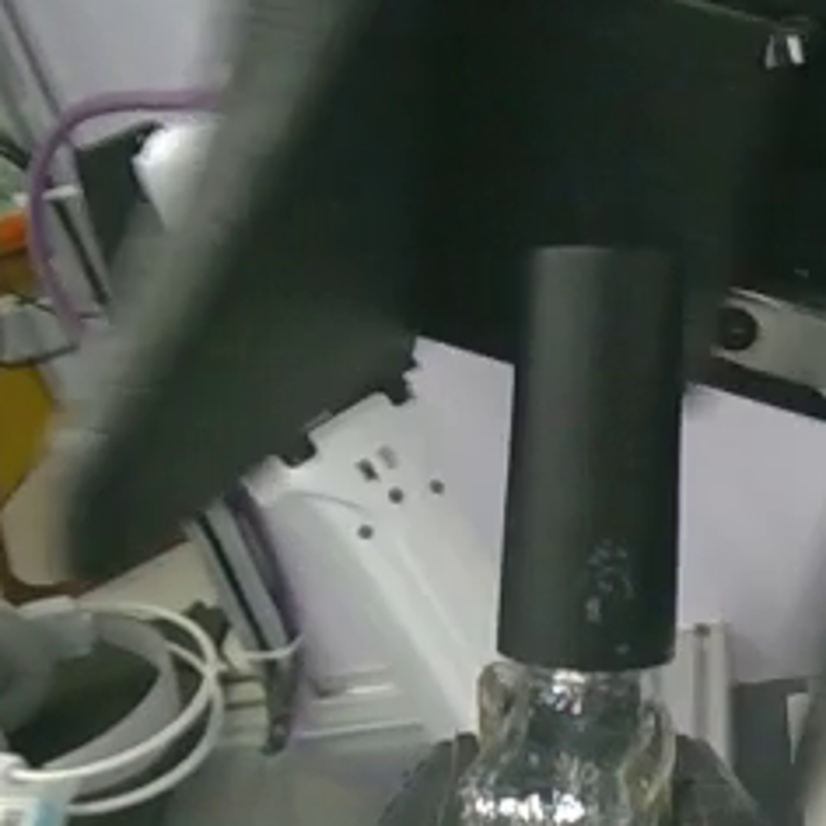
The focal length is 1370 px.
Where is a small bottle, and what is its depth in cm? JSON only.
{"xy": [565, 789], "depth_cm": 10.9}
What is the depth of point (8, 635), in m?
0.904
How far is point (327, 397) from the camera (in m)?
0.152
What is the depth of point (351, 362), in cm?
15.4
